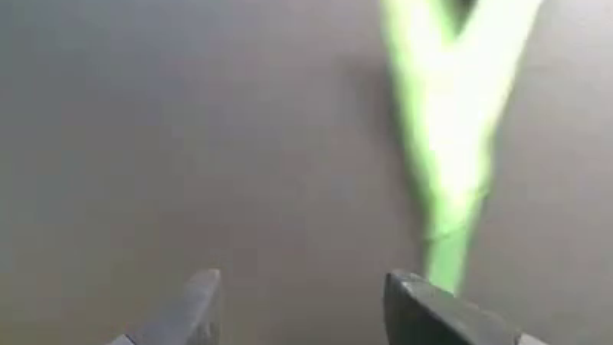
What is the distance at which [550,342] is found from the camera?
152 millimetres

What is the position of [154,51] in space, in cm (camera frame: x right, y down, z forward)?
(-6.5, -5.1, 21.2)

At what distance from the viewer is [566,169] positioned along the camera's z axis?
6.80 inches

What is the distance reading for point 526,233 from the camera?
0.543 ft

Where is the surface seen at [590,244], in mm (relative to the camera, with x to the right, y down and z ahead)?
(89, 23, 162)

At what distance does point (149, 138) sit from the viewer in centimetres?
19.5

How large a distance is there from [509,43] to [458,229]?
0.238ft

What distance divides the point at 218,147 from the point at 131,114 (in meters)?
0.042

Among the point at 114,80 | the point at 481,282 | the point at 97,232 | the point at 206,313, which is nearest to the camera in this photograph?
the point at 206,313

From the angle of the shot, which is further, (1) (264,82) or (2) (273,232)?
(1) (264,82)

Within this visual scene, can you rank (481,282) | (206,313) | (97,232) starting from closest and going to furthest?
(206,313) < (481,282) < (97,232)

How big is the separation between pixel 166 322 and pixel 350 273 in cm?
9.9

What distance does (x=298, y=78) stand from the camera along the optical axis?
7.82 inches

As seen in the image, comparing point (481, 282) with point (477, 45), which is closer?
point (481, 282)

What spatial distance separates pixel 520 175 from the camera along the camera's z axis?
0.174 meters

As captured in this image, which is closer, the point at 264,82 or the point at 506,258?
the point at 506,258

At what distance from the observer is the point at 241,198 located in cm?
18.1

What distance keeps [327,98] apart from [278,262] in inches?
2.58

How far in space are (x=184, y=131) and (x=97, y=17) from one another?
76 millimetres

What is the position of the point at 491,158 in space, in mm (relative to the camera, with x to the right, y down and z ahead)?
(62, -4, 176)

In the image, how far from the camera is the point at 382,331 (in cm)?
15.8

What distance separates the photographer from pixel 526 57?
191 millimetres
